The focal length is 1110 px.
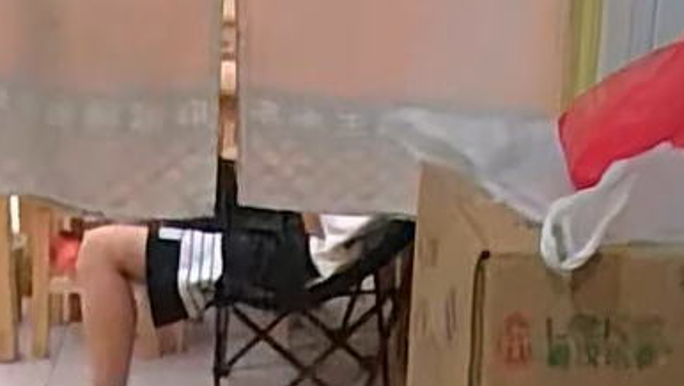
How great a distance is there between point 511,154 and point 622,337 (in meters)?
0.26

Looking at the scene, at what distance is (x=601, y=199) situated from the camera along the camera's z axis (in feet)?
2.61

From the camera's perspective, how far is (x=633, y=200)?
0.82 m

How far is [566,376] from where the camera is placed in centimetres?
83.9

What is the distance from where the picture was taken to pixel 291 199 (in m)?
1.42

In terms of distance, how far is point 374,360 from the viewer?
253.1 cm

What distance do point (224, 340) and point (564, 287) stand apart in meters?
1.83

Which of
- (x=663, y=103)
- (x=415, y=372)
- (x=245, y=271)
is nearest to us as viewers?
(x=663, y=103)

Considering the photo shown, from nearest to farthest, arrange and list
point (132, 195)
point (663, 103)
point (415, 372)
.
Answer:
1. point (663, 103)
2. point (415, 372)
3. point (132, 195)

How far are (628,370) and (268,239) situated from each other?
1603 mm

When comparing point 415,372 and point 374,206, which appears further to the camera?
point 374,206

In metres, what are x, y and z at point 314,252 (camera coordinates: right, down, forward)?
(-0.058, 0.126, 2.379)

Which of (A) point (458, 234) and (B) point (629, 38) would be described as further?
(B) point (629, 38)

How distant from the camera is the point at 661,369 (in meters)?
0.81

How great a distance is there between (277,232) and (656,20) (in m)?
1.16

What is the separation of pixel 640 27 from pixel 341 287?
1.22 m

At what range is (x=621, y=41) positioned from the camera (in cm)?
137.4

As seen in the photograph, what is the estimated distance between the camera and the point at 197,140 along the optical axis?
4.327 feet

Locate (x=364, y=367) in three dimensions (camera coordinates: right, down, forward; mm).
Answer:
(51, 397, 2537)

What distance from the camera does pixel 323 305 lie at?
248.2 centimetres

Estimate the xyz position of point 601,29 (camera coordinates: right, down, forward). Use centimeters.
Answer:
(32.4, -20.5, 137.0)

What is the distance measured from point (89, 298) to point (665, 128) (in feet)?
6.92

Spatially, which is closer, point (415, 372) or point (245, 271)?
point (415, 372)
